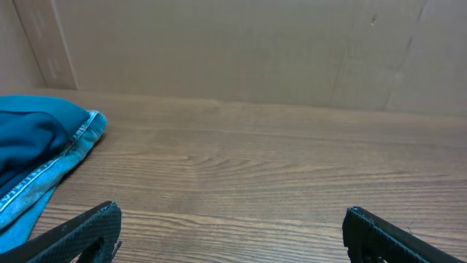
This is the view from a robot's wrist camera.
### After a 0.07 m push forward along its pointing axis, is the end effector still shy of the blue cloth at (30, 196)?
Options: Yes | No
Yes

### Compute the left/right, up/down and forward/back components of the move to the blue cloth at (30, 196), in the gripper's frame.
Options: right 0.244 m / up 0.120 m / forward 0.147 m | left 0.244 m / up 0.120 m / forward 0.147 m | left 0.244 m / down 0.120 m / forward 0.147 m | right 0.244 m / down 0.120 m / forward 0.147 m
left 0.244 m / down 0.120 m / forward 0.147 m

